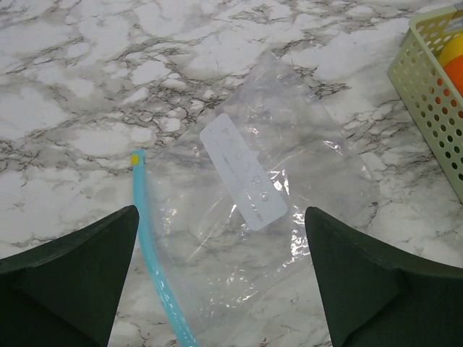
[request] Getting the perforated basket at column 432, row 100 to the light blue zipper at column 158, row 280 means moving it which way on screen, right or left?
[reply] left
[request] To head to the light blue zipper at column 158, row 280, should the perforated basket at column 432, row 100 move down or up in the image?
[reply] down
